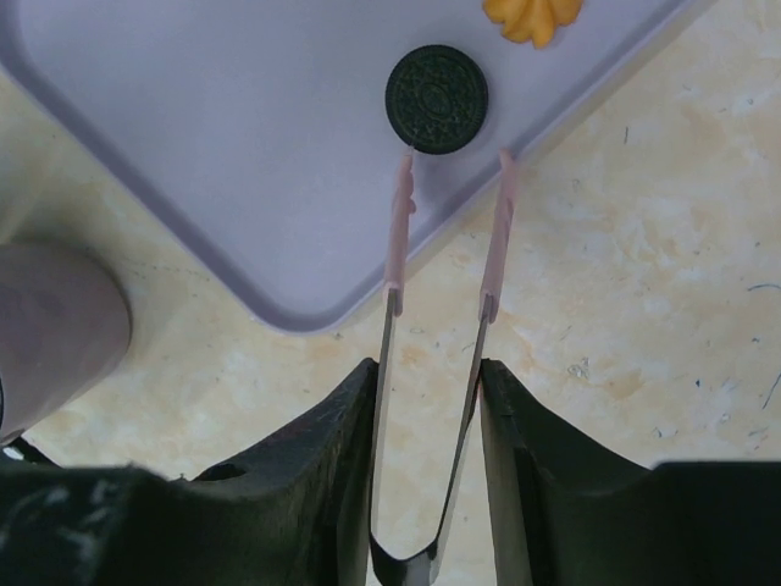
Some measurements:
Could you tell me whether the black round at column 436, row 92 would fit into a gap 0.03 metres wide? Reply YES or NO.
NO
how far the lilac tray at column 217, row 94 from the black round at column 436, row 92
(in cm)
roughly 10.7 centimetres
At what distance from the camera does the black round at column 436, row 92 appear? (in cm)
roughly 23.1 centimetres
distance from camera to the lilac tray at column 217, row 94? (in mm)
roughly 250 millimetres
